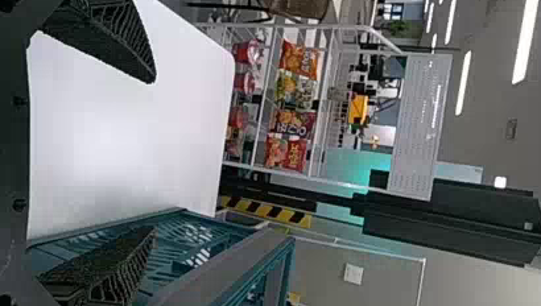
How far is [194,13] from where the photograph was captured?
6.066ft

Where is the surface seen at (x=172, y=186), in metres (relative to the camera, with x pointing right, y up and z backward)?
(-0.191, -0.066, -0.555)

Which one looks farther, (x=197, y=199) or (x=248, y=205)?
(x=248, y=205)

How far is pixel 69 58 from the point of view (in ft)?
1.11

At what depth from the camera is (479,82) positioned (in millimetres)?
4693

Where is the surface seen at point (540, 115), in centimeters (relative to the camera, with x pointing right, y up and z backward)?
(291.2, 40.6, -307.1)

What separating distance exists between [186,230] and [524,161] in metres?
4.00

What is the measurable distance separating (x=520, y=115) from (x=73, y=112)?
4.48 metres

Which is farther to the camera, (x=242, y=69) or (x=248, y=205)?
(x=248, y=205)

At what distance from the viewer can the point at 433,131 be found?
1.35 meters

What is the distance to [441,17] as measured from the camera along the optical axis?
24.989 ft

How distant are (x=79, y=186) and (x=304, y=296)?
223.3 cm

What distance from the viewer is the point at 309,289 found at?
7.344 ft

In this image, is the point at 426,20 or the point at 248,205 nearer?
the point at 248,205

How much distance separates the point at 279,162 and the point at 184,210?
3.125 ft

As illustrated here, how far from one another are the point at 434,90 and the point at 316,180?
28.62 inches

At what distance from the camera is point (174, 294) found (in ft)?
0.83

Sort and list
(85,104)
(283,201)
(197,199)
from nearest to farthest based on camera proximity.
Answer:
(85,104)
(197,199)
(283,201)

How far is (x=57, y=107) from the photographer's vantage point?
0.33 metres

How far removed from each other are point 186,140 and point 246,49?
1119 mm

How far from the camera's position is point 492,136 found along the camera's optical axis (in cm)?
393.9

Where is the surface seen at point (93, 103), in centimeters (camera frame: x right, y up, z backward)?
(-23.4, 6.5, -37.4)

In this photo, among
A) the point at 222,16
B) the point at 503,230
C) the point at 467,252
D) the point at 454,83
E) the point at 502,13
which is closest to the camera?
the point at 503,230
